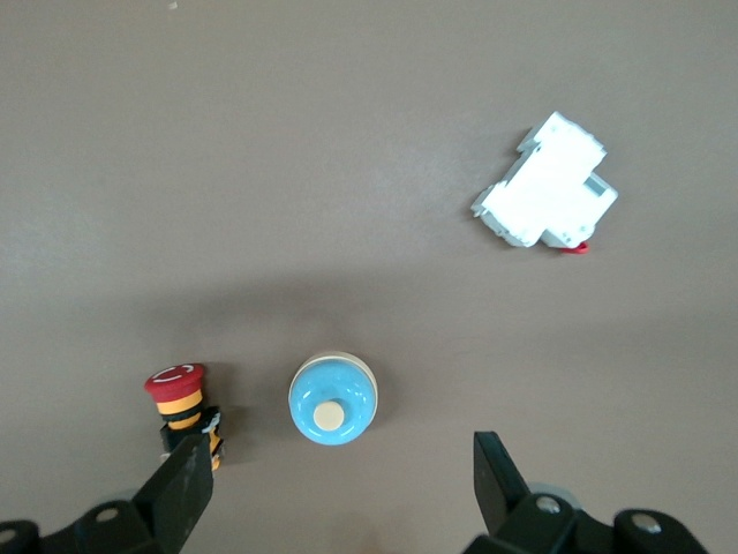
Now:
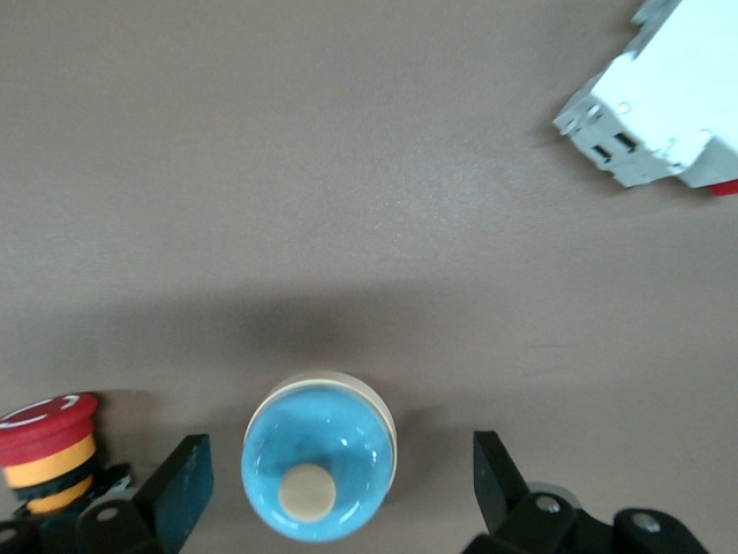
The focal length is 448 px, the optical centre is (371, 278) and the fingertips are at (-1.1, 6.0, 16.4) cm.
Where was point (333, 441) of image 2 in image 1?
[342, 389]
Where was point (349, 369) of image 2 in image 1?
[351, 350]
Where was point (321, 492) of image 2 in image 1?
[336, 416]
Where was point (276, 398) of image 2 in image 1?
[309, 366]
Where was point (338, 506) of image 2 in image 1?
[346, 423]
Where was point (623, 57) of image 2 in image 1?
[499, 184]
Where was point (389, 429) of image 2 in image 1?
[372, 384]
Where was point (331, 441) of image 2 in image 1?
[341, 390]
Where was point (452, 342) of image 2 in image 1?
[410, 334]
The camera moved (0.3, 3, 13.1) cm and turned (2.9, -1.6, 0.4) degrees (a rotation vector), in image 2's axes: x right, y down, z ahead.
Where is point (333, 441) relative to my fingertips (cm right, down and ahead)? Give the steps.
In image 1: (342, 389)
Lens distortion: small
Corrected for the turn = (342, 389) rotated by (-2.9, 1.6, -0.4) degrees = (355, 413)
Disparity in y = 413 − 441 = -28 px
Pixels from centre = 413 − 278 = 135 px
Depth = (focal length × move down − pixels from centre × move ahead) / disparity = (448 × 3 − 135 × 13.1) / (-28) = (1344 − 1768.5) / (-28) = -424.5 / (-28) = 15.2 cm
Right of the camera = (x − centre x) × depth / focal length = (333 − 371) × 15.2 / 448 = -1.3 cm
Down from the camera = (y − centre y) × depth / focal length = (441 − 278) × 15.2 / 448 = 5.5 cm
From the fingertips = (right, down, depth) − fingertips = (-1.3, 5.5, 15.2) − (-1.1, 6.0, 16.4) = (-0.2, -0.5, -1.2) cm
Between the fingers? yes
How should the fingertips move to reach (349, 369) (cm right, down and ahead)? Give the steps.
In image 1: (351, 350)
Lens distortion: small, but the parallax is too slight for a reliable depth
Depth ≈ 19.1 cm
Right of the camera = (x − centre x) × depth / focal length = (349 − 371) × 19.1 / 448 = -0.9 cm
Down from the camera = (y − centre y) × depth / focal length = (369 − 278) × 19.1 / 448 = 3.9 cm
From the fingertips = (right, down, depth) − fingertips = (-0.9, 3.9, 19.1) − (-1.1, 6.0, 16.4) = (0.2, -2.1, 2.7) cm
Between the fingers? no
